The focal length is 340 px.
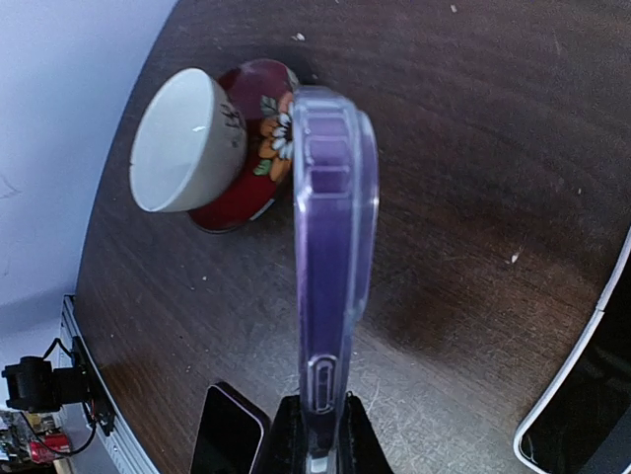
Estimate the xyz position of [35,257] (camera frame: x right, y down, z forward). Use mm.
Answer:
(-524, 41, 457)

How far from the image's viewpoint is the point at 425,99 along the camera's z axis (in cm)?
20.0

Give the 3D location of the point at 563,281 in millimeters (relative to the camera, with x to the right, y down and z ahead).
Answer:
(130, 25, 145)

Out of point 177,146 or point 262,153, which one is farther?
point 177,146

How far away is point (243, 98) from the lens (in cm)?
27.7

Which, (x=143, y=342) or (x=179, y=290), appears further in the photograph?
(x=143, y=342)

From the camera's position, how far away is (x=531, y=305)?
0.153m

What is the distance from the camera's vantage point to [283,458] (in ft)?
0.201

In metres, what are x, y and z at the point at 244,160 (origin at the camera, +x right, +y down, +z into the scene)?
(-0.060, -0.058, 0.252)

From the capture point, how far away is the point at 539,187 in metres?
0.157

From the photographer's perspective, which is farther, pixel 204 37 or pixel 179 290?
pixel 204 37

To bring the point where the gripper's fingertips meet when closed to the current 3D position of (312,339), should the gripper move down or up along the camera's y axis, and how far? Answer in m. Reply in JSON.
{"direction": "up", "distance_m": 0.032}

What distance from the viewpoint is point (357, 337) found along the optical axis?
207 mm

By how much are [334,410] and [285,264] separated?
0.560 feet

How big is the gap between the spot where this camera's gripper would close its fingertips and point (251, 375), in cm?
17.8

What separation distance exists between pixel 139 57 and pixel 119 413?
596 mm

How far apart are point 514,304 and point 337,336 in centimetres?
13.6

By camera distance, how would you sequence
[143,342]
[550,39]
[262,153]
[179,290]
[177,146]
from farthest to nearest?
[143,342] → [179,290] → [177,146] → [262,153] → [550,39]

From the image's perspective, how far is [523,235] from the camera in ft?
0.525

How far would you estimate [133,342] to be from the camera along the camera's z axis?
0.364 m

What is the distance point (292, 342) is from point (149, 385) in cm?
23.5

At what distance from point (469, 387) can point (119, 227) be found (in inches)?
17.97

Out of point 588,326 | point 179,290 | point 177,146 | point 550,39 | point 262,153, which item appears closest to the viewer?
point 588,326

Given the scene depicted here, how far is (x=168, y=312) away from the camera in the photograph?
1.062ft

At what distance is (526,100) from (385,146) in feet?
0.321

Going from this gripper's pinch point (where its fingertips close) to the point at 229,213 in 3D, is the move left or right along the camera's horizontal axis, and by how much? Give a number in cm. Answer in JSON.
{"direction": "left", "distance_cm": 7.5}

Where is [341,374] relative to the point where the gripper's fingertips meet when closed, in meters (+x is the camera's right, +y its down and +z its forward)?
(0.003, -0.021, -0.016)
